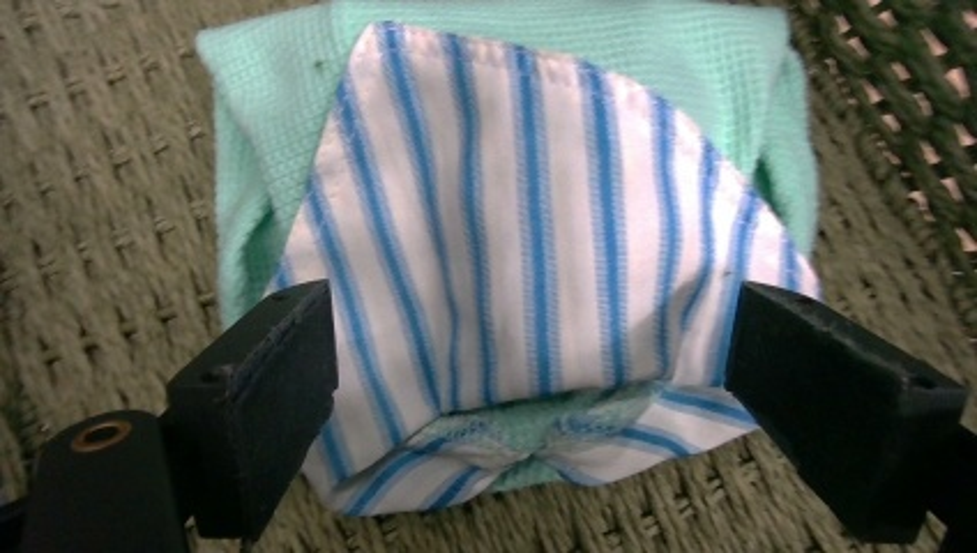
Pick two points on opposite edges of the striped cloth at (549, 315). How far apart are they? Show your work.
Real span ~ 8.7 cm
Edges: (293, 227), (722, 375)
Apparent span = sqrt((722 - 293)**2 + (375 - 227)**2) = 454 px
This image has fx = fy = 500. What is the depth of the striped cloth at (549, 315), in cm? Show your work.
Distance = focal length * real span / apparent span = 500 * 8.7 / 454 = 9.6 cm
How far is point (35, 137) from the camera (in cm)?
14.6
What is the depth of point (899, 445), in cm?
6.2
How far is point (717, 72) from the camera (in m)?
0.10
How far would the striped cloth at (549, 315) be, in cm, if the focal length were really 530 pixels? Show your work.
Distance = focal length * real span / apparent span = 530 * 8.7 / 454 = 10.2 cm
